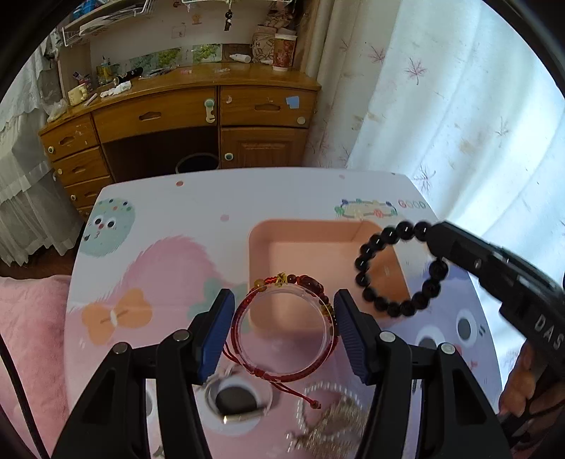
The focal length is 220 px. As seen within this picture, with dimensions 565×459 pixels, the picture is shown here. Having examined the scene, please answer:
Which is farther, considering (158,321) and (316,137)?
(316,137)

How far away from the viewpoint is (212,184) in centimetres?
33.7

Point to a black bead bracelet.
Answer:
[401,268]

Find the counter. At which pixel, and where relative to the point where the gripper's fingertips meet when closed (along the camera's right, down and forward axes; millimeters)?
(198,212), offset (-121, -74, 169)

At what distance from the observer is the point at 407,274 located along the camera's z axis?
0.285 metres

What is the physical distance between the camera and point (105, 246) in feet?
0.791

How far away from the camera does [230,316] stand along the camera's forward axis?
0.108m

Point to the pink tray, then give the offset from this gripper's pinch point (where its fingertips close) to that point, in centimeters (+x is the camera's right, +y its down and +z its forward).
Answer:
(311, 233), offset (3.8, -4.2, 14.4)

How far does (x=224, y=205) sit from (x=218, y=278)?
118mm

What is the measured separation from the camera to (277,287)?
0.124 metres

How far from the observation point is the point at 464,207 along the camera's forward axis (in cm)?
30.7

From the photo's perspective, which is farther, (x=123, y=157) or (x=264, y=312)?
(x=123, y=157)

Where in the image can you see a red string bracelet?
(284,334)

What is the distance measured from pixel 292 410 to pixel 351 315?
0.159 metres

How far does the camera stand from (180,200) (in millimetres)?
308

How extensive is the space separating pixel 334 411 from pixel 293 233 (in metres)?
0.213

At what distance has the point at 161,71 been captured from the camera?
0.618 m

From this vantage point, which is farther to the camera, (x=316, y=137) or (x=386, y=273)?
(x=316, y=137)

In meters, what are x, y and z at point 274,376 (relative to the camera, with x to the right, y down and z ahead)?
(-0.004, 0.075, 0.102)

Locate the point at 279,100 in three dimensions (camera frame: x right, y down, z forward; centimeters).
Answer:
(-0.8, -47.5, 63.2)

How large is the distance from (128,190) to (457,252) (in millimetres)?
436
